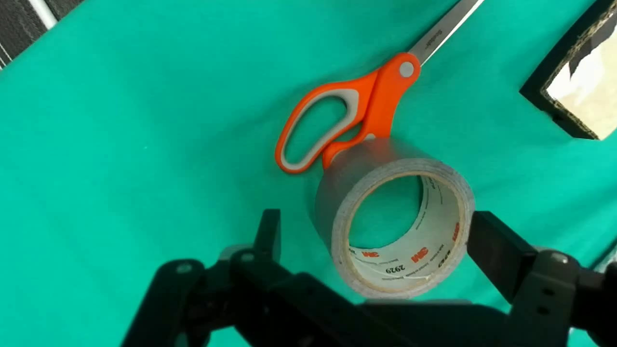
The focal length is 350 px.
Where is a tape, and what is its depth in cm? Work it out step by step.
Location: (393, 271)
Edges: (319, 184), (460, 259)
Size in the image = sqrt((460 - 319)**2 + (259 - 184)**2) = 160 px
True size ~ 10.0 cm
Distance from the camera = focal length * true size / size in the image = 350 * 10.0 / 160 = 21.9 cm
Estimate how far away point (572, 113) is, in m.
0.247
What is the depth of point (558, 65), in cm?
24.3
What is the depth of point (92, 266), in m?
0.260
